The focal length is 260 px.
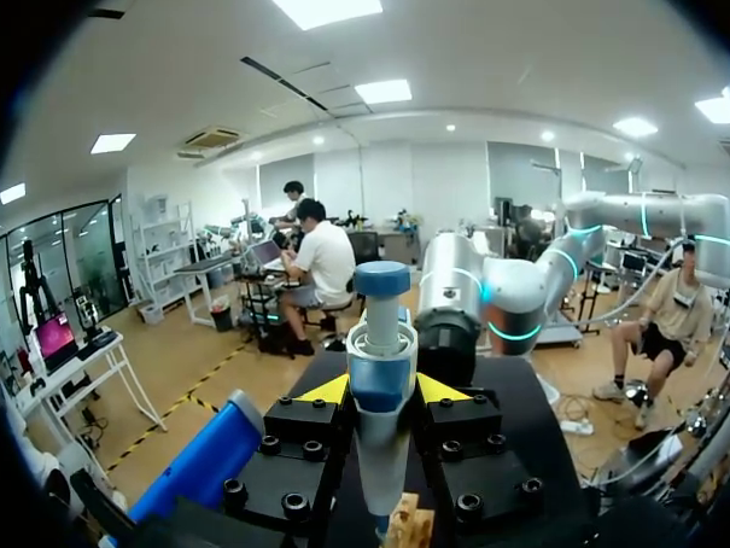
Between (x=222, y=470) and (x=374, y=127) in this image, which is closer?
(x=222, y=470)

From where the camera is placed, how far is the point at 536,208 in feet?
14.566

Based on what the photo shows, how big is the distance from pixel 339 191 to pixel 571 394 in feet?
17.280

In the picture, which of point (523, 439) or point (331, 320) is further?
point (331, 320)

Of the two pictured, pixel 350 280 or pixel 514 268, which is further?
pixel 350 280

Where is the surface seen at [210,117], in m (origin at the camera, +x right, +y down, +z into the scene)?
(-1.978, -1.971, 2.351)

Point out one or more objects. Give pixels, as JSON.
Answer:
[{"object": "slim blue-and-white plastic pipette", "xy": [380, 342]}]

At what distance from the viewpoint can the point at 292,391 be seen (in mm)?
634

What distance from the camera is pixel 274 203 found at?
5.749 meters

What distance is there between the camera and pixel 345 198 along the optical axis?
5.329 meters

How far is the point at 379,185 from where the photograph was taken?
5041 mm

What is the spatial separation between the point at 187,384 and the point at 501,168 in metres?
6.047

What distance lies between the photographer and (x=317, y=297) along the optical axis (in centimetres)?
200.1

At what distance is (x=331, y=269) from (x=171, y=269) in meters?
3.589

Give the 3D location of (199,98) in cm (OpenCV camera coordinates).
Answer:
(-176.5, -184.1, 178.5)

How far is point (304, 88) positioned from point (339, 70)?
1.703 ft

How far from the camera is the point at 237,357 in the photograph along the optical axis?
2123 millimetres

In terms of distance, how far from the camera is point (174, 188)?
12.084ft
